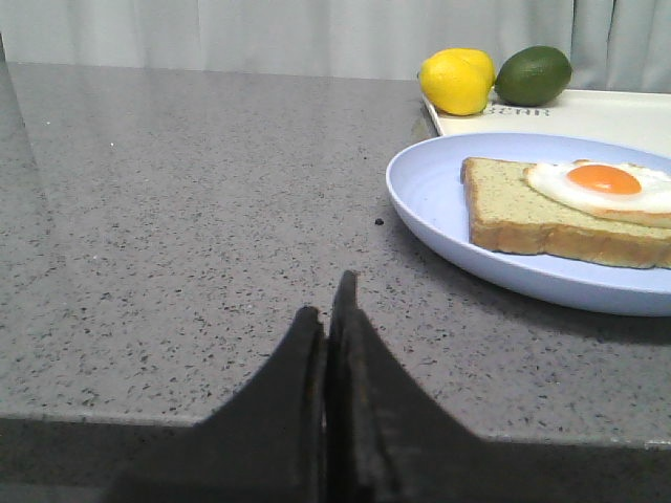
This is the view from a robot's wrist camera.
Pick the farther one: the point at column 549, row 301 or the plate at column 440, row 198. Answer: the plate at column 440, row 198
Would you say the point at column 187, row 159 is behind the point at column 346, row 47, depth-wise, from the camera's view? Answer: no
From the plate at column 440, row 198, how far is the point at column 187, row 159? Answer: 20.7 cm
